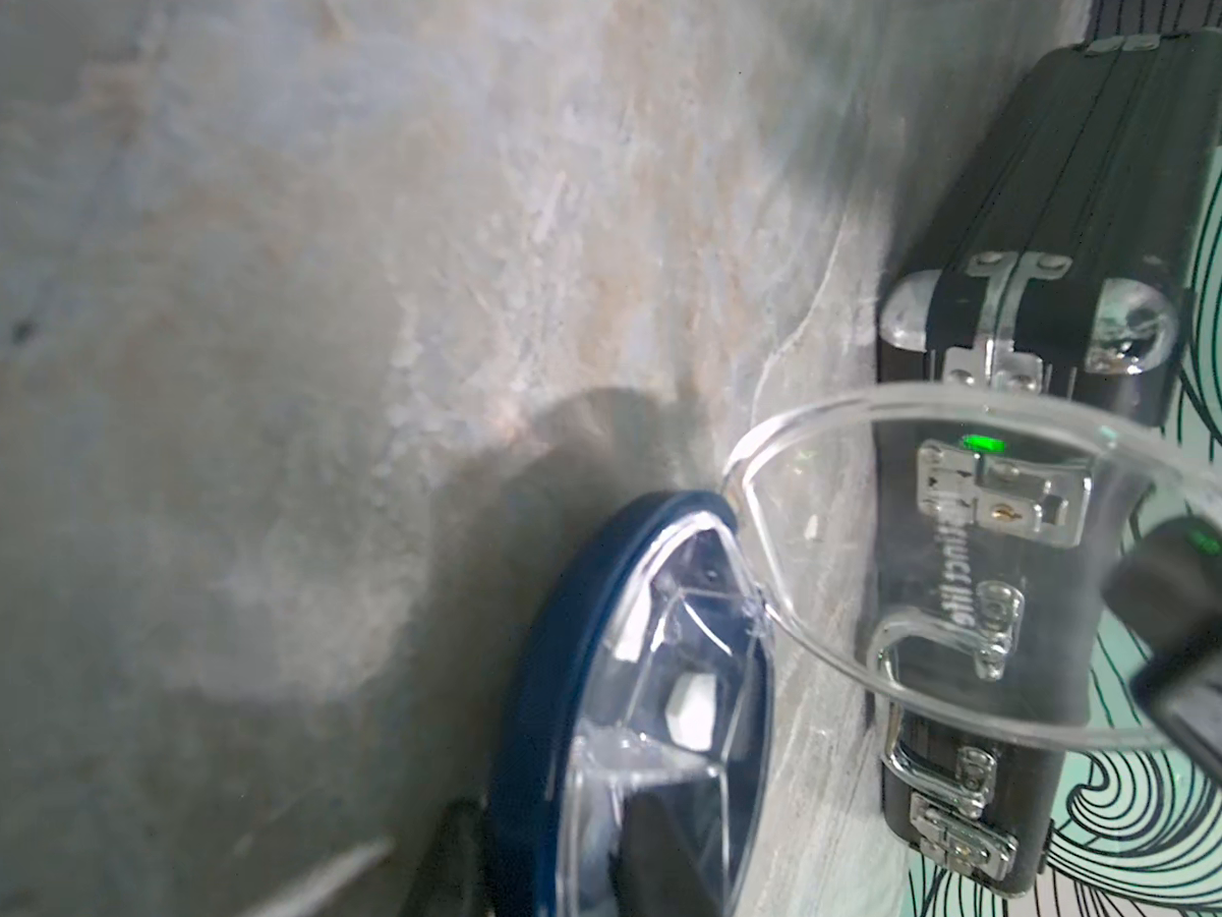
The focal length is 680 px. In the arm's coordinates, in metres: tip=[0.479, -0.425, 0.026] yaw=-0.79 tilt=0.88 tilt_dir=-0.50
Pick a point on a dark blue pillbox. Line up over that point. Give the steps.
Dark blue pillbox: at (538, 706)
Going straight down, the gripper lands at: (552, 812)
Offset right in the picture ≈ -0.001 m
Offset up in the picture ≈ 0.017 m
Picture right, in the arm's axes = (cos(yaw), sin(yaw)) = (cos(-0.79), sin(-0.79)) = (0.704, -0.710)
Picture up, in the arm's axes = (-sin(yaw), cos(yaw)) = (0.710, 0.704)
Move = offset right × picture right + offset up × picture up = -0.001 × (0.704, -0.710) + 0.017 × (0.710, 0.704) = (0.011, 0.013) m
Goal = tip + move = (0.479, -0.425) + (0.011, 0.013) = (0.490, -0.412) m
Distance to move = √(0.011² + 0.013²) = 0.017 m
Lined up to begin with (within 0.02 m)? 0.017 < 0.02, so yes
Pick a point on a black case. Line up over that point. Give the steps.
Black case: at (1067, 177)
Going straight down, the gripper lands at: (552, 812)
Offset right in the picture ≈ 0.205 m
Offset up in the picture ≈ 0.089 m
Picture right, in the arm's axes = (cos(yaw), sin(yaw)) = (cos(-0.79), sin(-0.79)) = (0.704, -0.710)
Picture up, in the arm's axes = (-sin(yaw), cos(yaw)) = (0.710, 0.704)
Move = offset right × picture right + offset up × picture up = 0.205 × (0.704, -0.710) + 0.089 × (0.710, 0.704) = (0.208, -0.083) m
Goal = tip + move = (0.479, -0.425) + (0.208, -0.083) = (0.687, -0.508) m
Distance to move = √(0.208² + (-0.083)²) = 0.224 m
Lined up to begin with (within 0.02 m)? 0.224 ≥ 0.02, so no
